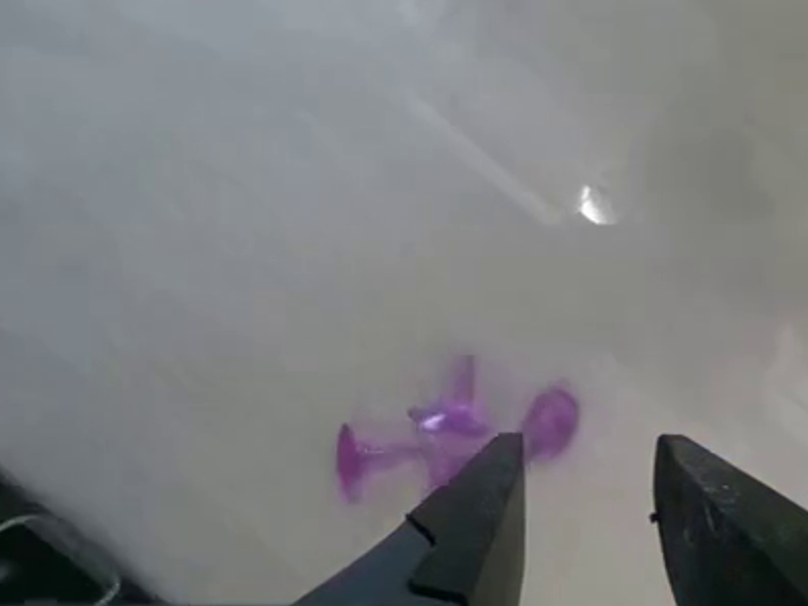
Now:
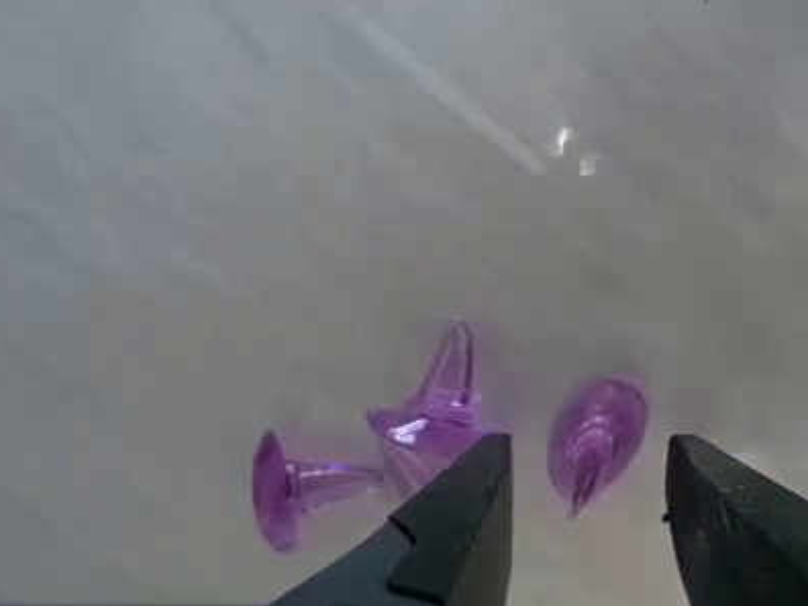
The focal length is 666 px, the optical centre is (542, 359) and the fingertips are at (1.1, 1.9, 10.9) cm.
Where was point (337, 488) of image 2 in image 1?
[388, 461]
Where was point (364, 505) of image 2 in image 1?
[405, 479]
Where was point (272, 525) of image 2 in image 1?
[349, 485]
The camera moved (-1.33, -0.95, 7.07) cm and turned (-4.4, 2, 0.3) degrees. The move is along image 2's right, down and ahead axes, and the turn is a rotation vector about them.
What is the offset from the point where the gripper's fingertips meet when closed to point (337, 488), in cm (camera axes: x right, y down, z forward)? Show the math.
Same point in image 1: (388, 461)
Lens distortion: small
Corrected for the turn = (388, 461) rotated by (4.4, -2, -0.3) degrees = (365, 411)
Parallax in y = 411 − 488 = -77 px
Pixels from centre = 411 − 359 = 52 px
Depth = (focal length × move down − pixels from centre × move ahead) ÷ parallax = (666 × (-0.95) − 52 × 7.07) ÷ (-77) = (-632.7 − 367.64) ÷ (-77) = -1000.34 ÷ (-77) = 13.0 cm
Right of the camera = (x − centre x) × depth ÷ focal length = (337 − 542) × 13.0 ÷ 666 = -4.0 cm
Down from the camera = (y − centre y) × depth ÷ focal length = (488 − 359) × 13.0 ÷ 666 = 2.5 cm
Offset = (right, down, depth) − fingertips = (-4.0, 2.5, 13.0) − (1.1, 1.9, 10.9) = (-5.1, 0.6, 2.1) cm
Would the fingertips close on that exact spot? no
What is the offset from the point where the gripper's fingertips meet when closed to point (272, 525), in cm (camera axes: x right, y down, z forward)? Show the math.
Same point in image 1: (349, 485)
Lens distortion: small
Corrected for the turn = (349, 485) rotated by (4.4, -2, -0.3) degrees = (326, 435)
Parallax in y = 435 − 525 = -90 px
Pixels from centre = 435 − 359 = 76 px
Depth = (focal length × move down − pixels from centre × move ahead) ÷ parallax = (666 × (-0.95) − 76 × 7.07) ÷ (-90) = (-632.7 − 537.32) ÷ (-90) = -1170.02 ÷ (-90) = 13.0 cm
Right of the camera = (x − centre x) × depth ÷ focal length = (272 − 542) × 13.0 ÷ 666 = -5.3 cm
Down from the camera = (y − centre y) × depth ÷ focal length = (525 − 359) × 13.0 ÷ 666 = 3.2 cm
Offset = (right, down, depth) − fingertips = (-5.3, 3.2, 13.0) − (1.1, 1.9, 10.9) = (-6.4, 1.3, 2.1) cm
Would the fingertips close on that exact spot? no
